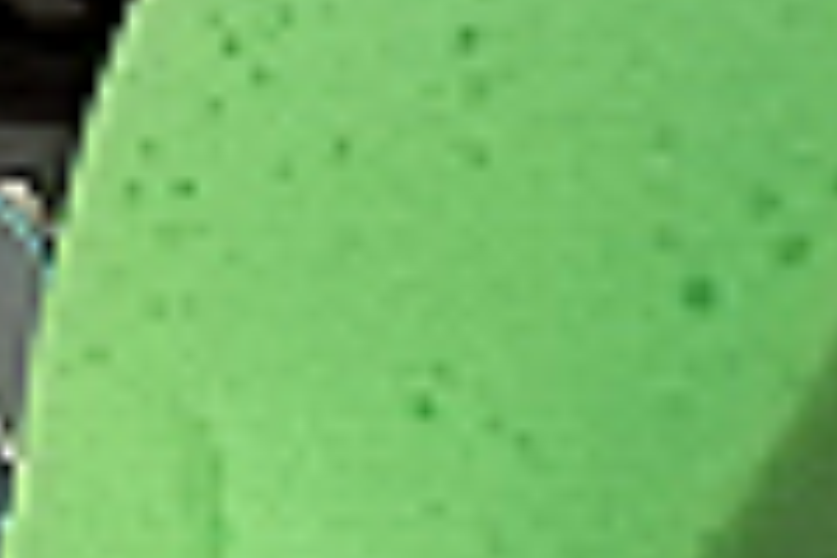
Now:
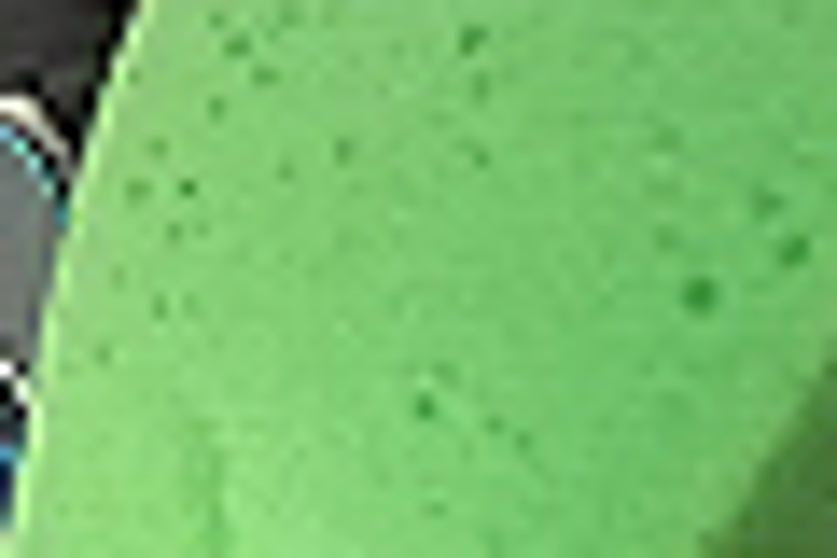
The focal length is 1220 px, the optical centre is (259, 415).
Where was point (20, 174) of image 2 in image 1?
[11, 244]
